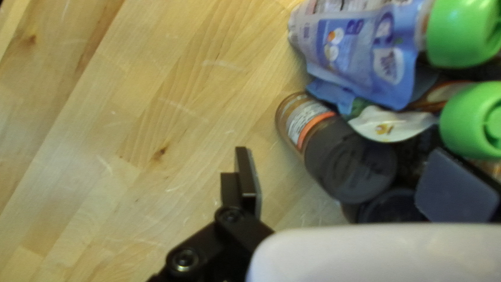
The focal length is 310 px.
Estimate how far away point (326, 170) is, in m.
0.167
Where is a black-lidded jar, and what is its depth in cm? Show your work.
Pixel: (351, 162)
Edges: (313, 177), (348, 125)
Span in the image = √((348 − 313)² + (177 − 125)²) = 63 px
True span ≈ 3.4 cm
Depth = focal length × true span / span in the image = 310 × 3.4 / 63 = 16.7 cm
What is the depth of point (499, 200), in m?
0.115
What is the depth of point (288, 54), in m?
0.252
